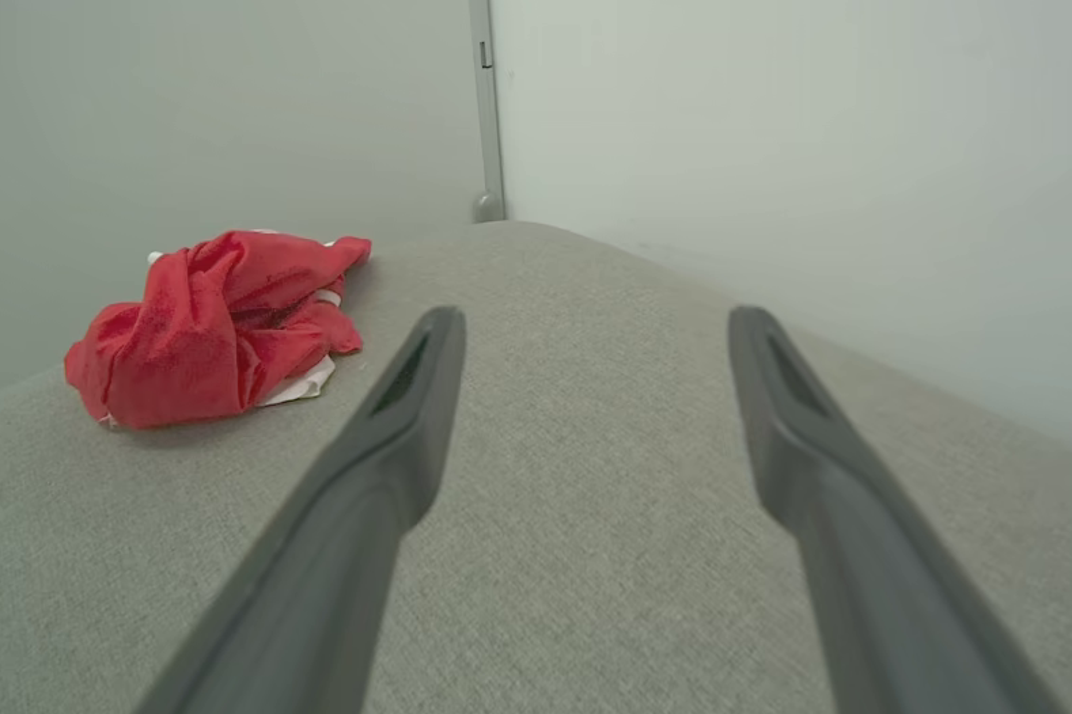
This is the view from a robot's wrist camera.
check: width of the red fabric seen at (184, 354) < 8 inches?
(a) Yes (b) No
a
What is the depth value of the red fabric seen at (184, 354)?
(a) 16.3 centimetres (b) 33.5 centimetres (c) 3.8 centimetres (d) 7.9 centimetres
b
